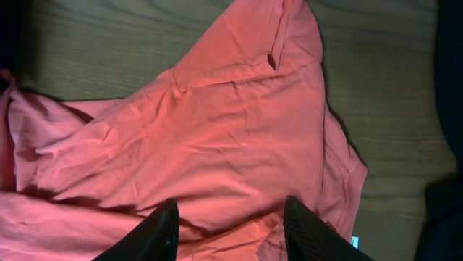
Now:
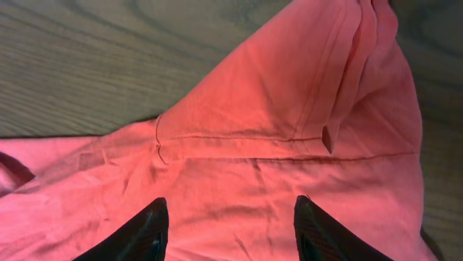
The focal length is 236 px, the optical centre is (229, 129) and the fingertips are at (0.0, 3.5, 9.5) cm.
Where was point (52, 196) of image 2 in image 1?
[111, 127]
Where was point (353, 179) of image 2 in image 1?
[289, 84]
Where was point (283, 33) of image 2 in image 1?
[242, 7]
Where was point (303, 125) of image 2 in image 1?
[258, 56]
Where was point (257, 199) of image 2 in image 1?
[237, 107]
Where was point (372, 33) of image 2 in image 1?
out of view
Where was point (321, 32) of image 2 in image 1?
[265, 3]
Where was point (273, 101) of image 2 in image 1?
[240, 46]
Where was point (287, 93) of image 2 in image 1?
[248, 40]
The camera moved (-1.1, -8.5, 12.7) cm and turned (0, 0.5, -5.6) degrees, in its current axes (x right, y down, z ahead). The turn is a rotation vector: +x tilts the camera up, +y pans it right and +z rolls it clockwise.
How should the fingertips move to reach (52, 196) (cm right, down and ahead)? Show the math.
Match in image 1: (111, 127)
Lens distortion: small
Corrected for the turn = (111, 127) rotated by (0, -0.5, 5.6) degrees = (109, 115)
Disparity in y = 115 - 196 = -81 px
Pixels from centre = 115 - 129 = -14 px
Depth = (focal length * move down - pixels from centre * move ahead) / disparity = (236 * (-8.5) - (-14) * 12.7) / (-81) = (-2006 - (-177.8)) / (-81) = -1828.2 / (-81) = 22.6 cm
Right of the camera ≈ -17.2 cm
Down from the camera ≈ 6.5 cm
From the fingertips = (right, down, depth) - fingertips = (-17.2, 6.5, 22.6) - (0.0, 3.5, 9.5) = (-17.2, 3.0, 13.1) cm
Between the fingers? no
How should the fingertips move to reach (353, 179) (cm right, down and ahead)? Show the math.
Match in image 1: (289, 84)
Lens distortion: small
Corrected for the turn = (289, 84) rotated by (0, -0.5, 5.6) degrees = (291, 90)
Disparity in y = 90 - 179 = -89 px
Pixels from centre = 90 - 129 = -39 px
Depth = (focal length * move down - pixels from centre * move ahead) / disparity = (236 * (-8.5) - (-39) * 12.7) / (-89) = (-2006 - (-495.3)) / (-89) = -1510.7 / (-89) = 17.0 cm
Right of the camera = (x - centre x) * depth / focal length = (353 - 229) * 17.0 / 236 = 8.9 cm
Down from the camera = (y - centre y) * depth / focal length = (179 - 129) * 17.0 / 236 = 3.6 cm
From the fingertips = (right, down, depth) - fingertips = (8.9, 3.6, 17.0) - (0.0, 3.5, 9.5) = (8.9, 0.1, 7.5) cm
Between the fingers? no
